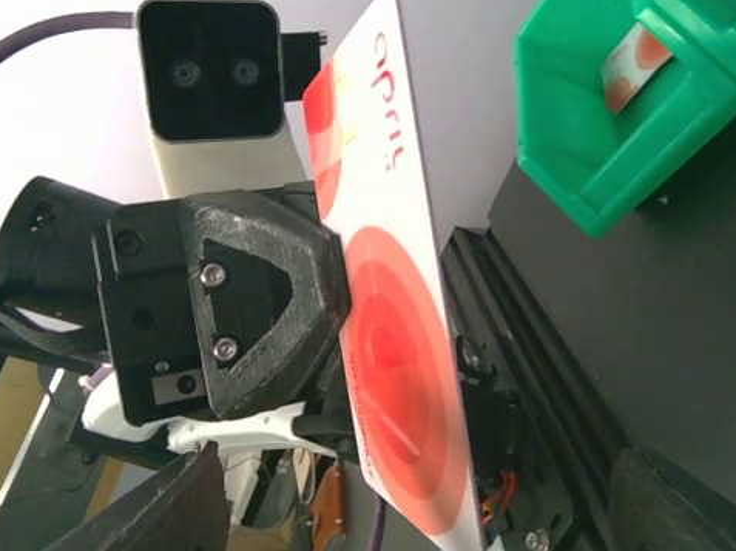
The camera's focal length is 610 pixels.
1. Would the centre of the photo get closer to the green bin located at column 693, row 98 if the green bin located at column 693, row 98 were nudged slightly rightward?
No
2. Which way, right or left, should you tell someone standing behind the camera and facing the same way to turn so the green bin located at column 693, row 98 is straight ahead?
Right
